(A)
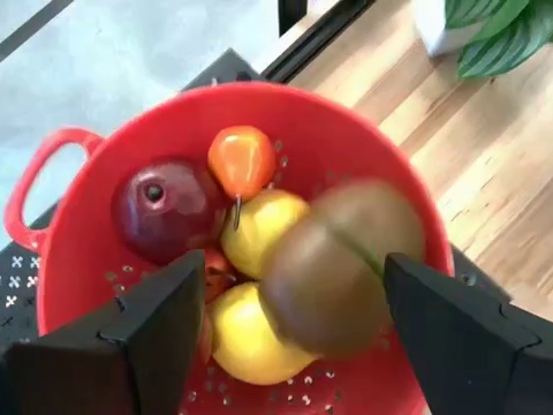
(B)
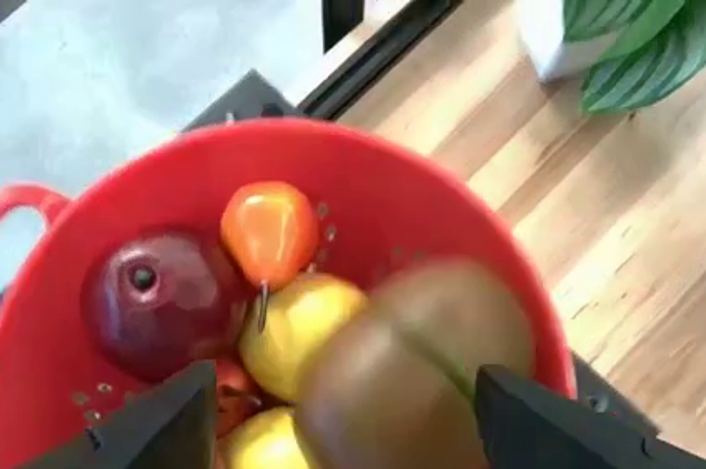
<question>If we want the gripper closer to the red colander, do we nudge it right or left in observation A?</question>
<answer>left</answer>
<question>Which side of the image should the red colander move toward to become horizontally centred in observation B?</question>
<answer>right</answer>
